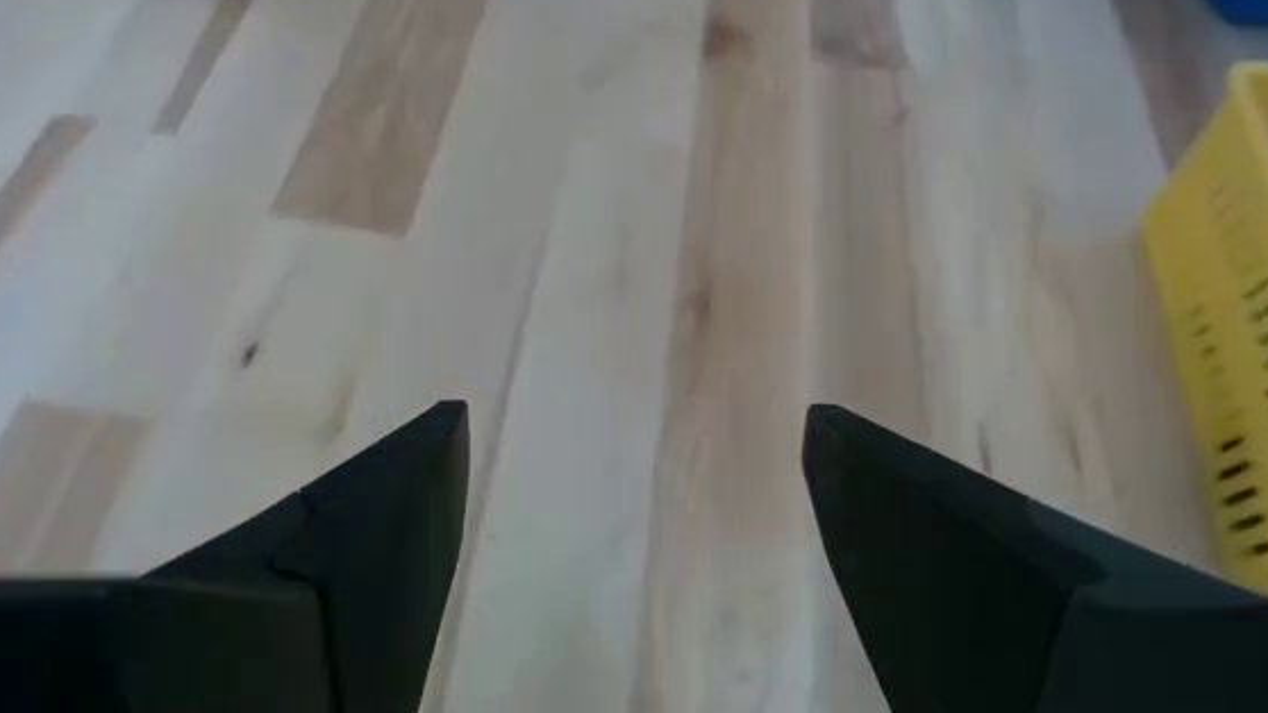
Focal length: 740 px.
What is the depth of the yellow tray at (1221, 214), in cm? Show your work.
Actual size ≈ 12.5 cm
Edges: (1219, 112), (1219, 537)
Size in pixels = 537 − 112 = 425 px
Depth = focal length × actual size ÷ size in pixels = 740 × 12.5 ÷ 425 = 21.8 cm
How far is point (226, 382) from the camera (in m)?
0.211
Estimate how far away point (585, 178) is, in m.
0.254
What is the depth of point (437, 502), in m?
0.087
